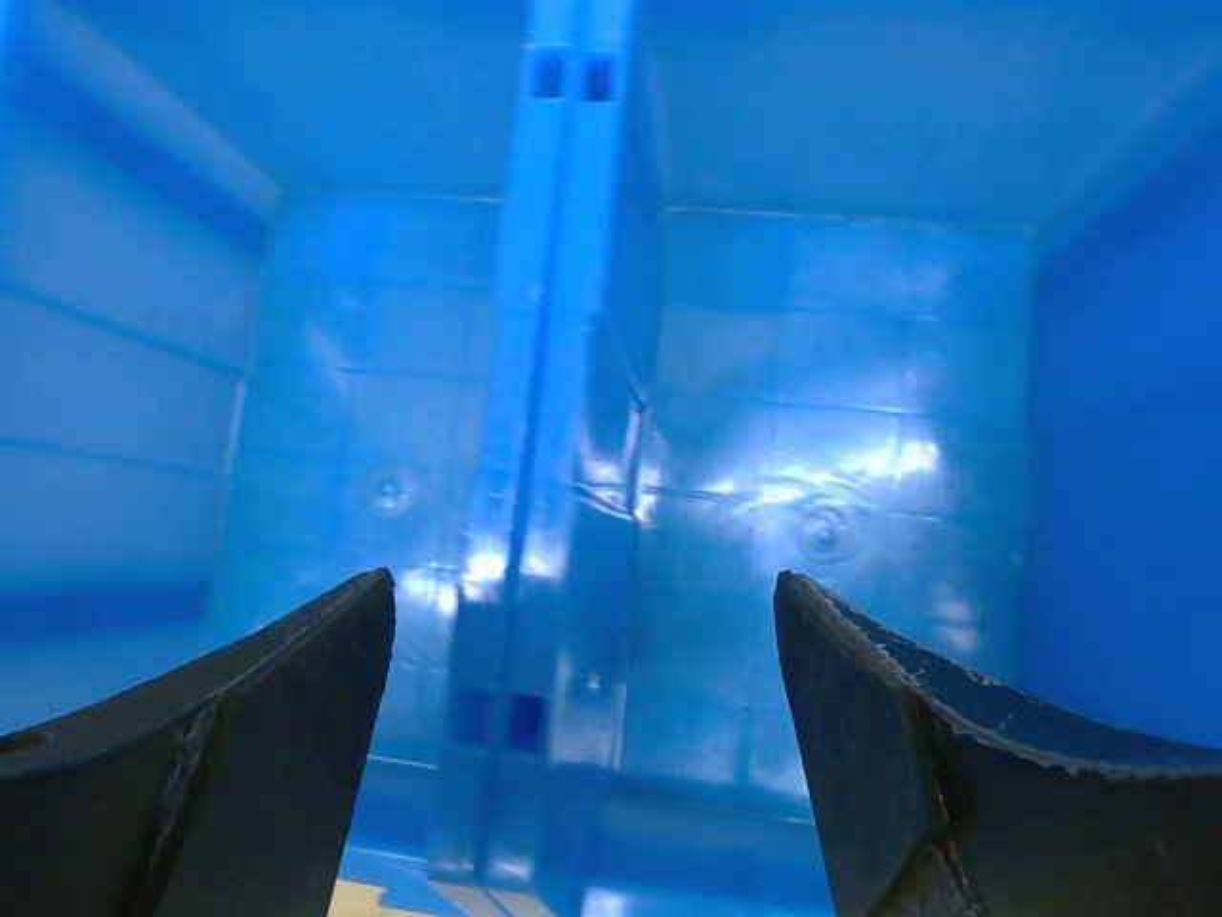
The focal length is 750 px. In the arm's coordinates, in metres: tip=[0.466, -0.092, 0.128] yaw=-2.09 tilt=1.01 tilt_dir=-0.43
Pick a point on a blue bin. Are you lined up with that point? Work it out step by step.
Blue bin: pixel (587, 316)
Where the gripper would land, going straight down: (631, 586)
Offset right in the image ~ 0.001 m
Offset up in the image ~ 0.054 m
Image right, in the arm's axes = (cos(yaw), sin(yaw)) = (cos(-2.09), sin(-2.09)) = (-0.496, -0.868)
Image up, in the arm's axes = (-sin(yaw), cos(yaw)) = (0.868, -0.496)
Move = offset right * image right + offset up * image up = 0.001 * (-0.496, -0.868) + 0.054 * (0.868, -0.496) = (0.046, -0.028) m
Target = tip + move = (0.466, -0.092) + (0.046, -0.028) = (0.512, -0.120) m
Length of the move = sqrt(0.046**2 + (-0.028)**2) = 0.054 m
Lined up (within 0.02 m)? 0.054 >= 0.02, so no
